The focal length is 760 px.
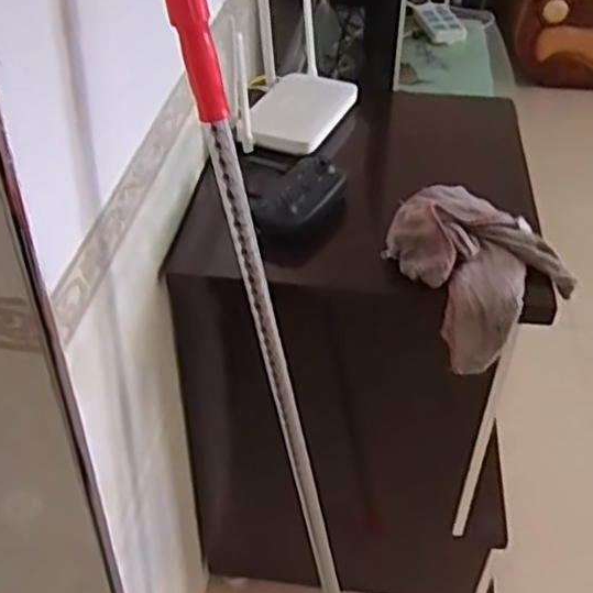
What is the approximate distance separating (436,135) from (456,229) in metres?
0.40

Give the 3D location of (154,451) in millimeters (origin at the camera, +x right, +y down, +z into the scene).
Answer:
(-176, 192, 937)

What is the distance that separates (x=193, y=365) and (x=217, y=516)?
29.9cm

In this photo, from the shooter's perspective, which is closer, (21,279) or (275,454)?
(21,279)

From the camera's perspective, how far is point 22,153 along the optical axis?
0.66m

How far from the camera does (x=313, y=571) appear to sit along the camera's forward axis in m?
1.37

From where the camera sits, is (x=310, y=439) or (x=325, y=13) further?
(x=325, y=13)

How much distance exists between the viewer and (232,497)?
1372mm

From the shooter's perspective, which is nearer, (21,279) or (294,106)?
(21,279)

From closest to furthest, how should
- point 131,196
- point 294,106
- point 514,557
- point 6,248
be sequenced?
point 6,248 → point 131,196 → point 294,106 → point 514,557

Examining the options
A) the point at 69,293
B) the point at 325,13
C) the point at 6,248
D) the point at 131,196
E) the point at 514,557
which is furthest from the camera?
the point at 325,13

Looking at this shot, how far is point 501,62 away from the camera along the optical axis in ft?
7.63

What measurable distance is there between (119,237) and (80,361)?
13.0cm

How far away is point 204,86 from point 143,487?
0.51m

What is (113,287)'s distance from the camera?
73.4 centimetres

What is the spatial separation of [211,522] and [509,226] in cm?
80.6

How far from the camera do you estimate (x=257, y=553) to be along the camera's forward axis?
1379 mm

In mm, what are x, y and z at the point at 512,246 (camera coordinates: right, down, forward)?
(250, -58, 883)

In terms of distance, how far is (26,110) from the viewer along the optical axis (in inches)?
25.09

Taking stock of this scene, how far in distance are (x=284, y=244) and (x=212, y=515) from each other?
64.5cm

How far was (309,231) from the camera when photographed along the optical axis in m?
0.95

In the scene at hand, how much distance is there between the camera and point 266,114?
1109mm

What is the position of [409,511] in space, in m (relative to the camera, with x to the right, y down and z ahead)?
(0.180, 0.342, 1.217)
